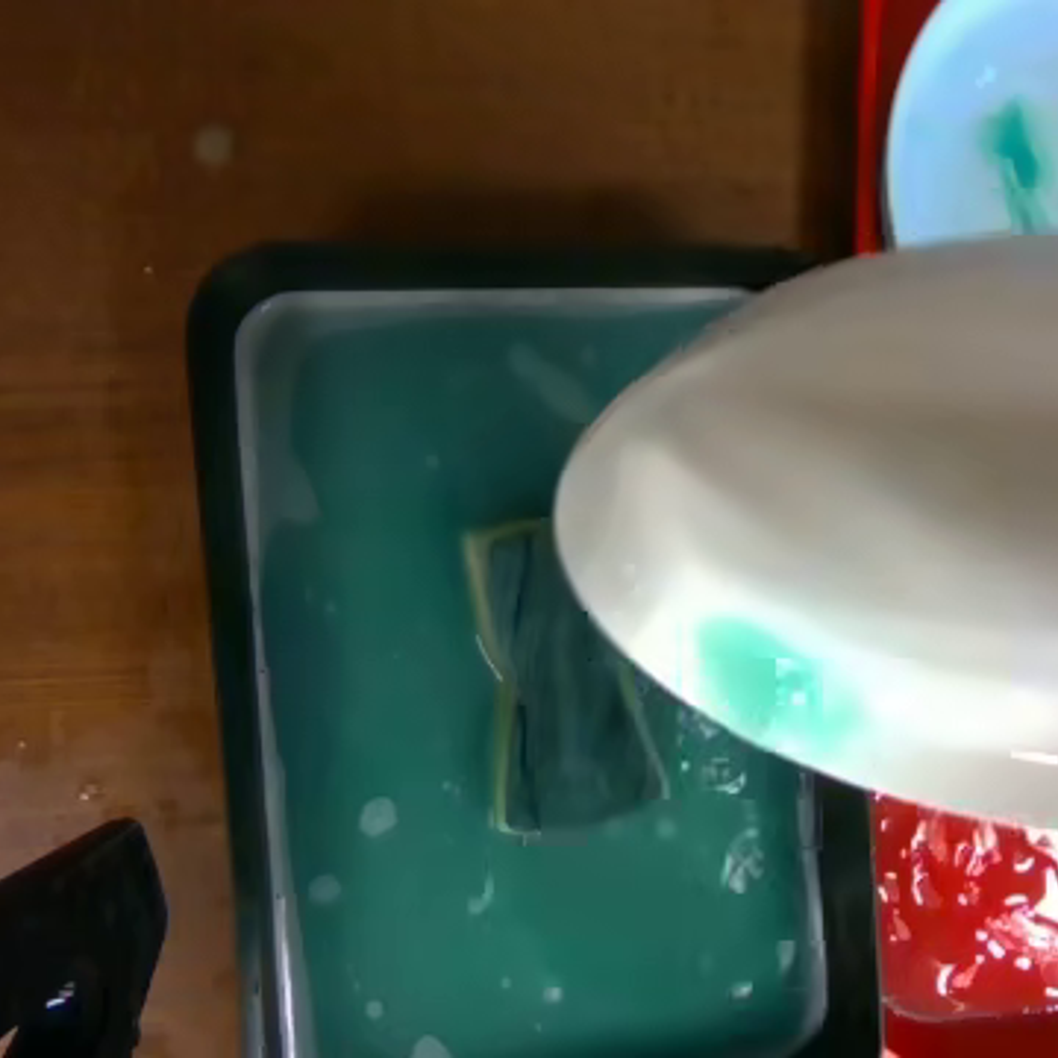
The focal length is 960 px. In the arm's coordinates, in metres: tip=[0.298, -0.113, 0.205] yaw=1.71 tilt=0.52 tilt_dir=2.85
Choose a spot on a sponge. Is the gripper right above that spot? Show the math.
Sponge: at (562, 692)
Where the gripper would land: (478, 647)
Error right in the picture ≈ 0.024 m
Error up in the picture ≈ -0.013 m
Picture right, in the arm's axes = (cos(yaw), sin(yaw)) = (cos(1.71), sin(1.71)) = (-0.139, 0.990)
Picture up, in the arm's axes = (-sin(yaw), cos(yaw)) = (-0.990, -0.139)
Move = error right * picture right + error up * picture up = 0.024 * (-0.139, 0.990) + (-0.013) * (-0.990, -0.139) = (0.010, 0.026) m
Target = tip + move = (0.298, -0.113) + (0.010, 0.026) = (0.308, -0.087) m
Distance to move = sqrt(0.010^2 + 0.026^2) = 0.028 m
Lined up (within 0.02 m)? 0.028 >= 0.02, so no
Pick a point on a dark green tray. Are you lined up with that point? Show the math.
Dark green tray: at (239, 592)
Where the gripper would land: (478, 647)
Error right in the picture ≈ -0.070 m
Error up in the picture ≈ 0.018 m
Picture right, in the arm's axes = (cos(yaw), sin(yaw)) = (cos(1.71), sin(1.71)) = (-0.139, 0.990)
Picture up, in the arm's axes = (-sin(yaw), cos(yaw)) = (-0.990, -0.139)
Move = error right * picture right + error up * picture up = -0.070 * (-0.139, 0.990) + 0.018 * (-0.990, -0.139) = (-0.008, -0.072) m
Target = tip + move = (0.298, -0.113) + (-0.008, -0.072) = (0.290, -0.185) m
Distance to move = sqrt((-0.008)^2 + (-0.072)^2) = 0.072 m
Lined up (within 0.02 m)? 0.072 >= 0.02, so no
